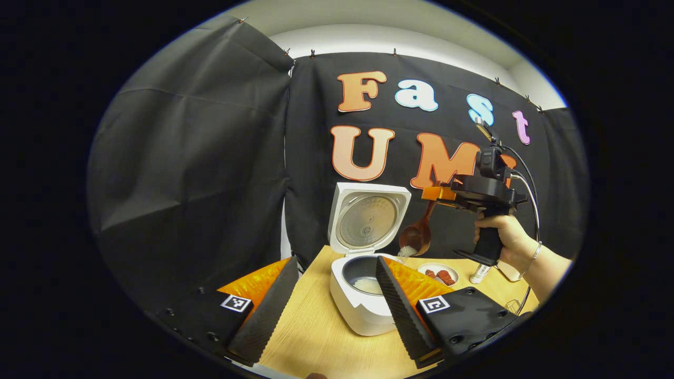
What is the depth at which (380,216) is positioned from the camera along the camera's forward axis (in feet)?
1.58

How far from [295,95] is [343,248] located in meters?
1.03

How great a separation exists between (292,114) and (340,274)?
983mm

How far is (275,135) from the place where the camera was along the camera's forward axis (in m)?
0.86

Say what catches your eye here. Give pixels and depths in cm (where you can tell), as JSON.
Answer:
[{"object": "white plate", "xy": [439, 274], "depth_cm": 54.2}, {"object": "white rice cooker", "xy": [358, 310], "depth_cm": 27.8}, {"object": "wooden spoon", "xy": [416, 237]}]

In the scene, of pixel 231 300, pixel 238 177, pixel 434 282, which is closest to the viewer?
pixel 231 300

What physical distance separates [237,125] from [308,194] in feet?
1.96

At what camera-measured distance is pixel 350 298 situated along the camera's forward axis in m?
0.32

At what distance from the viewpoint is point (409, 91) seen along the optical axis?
0.71 metres

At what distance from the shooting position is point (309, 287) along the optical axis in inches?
19.89

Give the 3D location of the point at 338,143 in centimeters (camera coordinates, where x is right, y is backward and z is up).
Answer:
(1.2, -88.3, 29.5)

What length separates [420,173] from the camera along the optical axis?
0.76 m

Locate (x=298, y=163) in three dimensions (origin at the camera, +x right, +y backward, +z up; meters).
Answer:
(-0.222, -0.963, 0.189)

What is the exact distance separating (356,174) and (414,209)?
36.9 centimetres

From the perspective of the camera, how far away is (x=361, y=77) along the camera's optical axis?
0.78 metres

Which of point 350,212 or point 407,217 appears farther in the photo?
point 407,217

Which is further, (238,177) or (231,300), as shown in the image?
(238,177)

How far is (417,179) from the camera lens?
0.77 m
